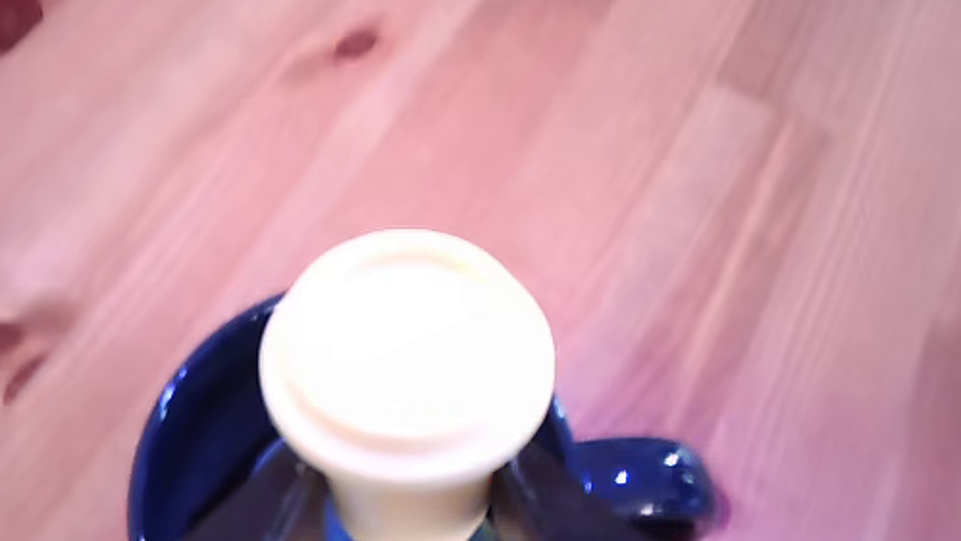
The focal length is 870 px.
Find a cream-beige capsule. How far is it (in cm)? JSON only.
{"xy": [407, 368], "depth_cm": 10.3}
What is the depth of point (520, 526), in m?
0.10
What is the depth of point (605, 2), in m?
0.34
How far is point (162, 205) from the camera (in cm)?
29.6
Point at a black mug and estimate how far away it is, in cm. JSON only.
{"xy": [181, 457], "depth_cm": 17.1}
